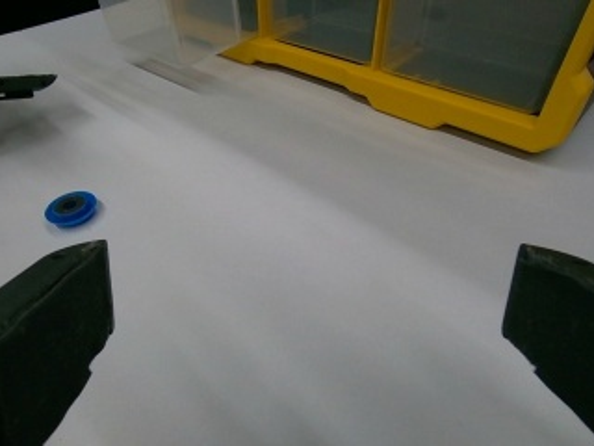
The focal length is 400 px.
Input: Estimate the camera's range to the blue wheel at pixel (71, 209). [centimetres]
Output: 22.6 centimetres
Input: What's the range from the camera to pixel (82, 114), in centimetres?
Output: 32.7 centimetres
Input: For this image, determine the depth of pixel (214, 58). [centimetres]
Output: 40.5 centimetres
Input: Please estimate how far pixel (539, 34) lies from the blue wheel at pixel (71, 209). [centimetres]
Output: 28.6 centimetres
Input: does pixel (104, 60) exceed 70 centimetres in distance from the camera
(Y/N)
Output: N
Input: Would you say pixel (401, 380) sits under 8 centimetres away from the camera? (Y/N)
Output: N
